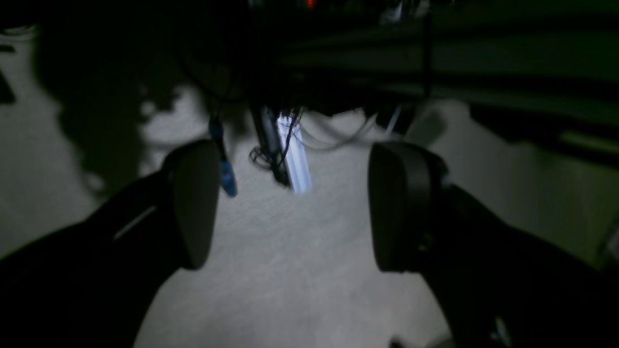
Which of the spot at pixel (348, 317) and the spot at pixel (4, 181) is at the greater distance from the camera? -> spot at pixel (348, 317)
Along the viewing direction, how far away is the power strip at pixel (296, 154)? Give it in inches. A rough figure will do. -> 33
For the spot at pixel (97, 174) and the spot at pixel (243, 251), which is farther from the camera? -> spot at pixel (243, 251)
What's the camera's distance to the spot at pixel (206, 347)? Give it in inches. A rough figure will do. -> 37
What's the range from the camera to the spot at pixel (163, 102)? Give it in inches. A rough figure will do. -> 27
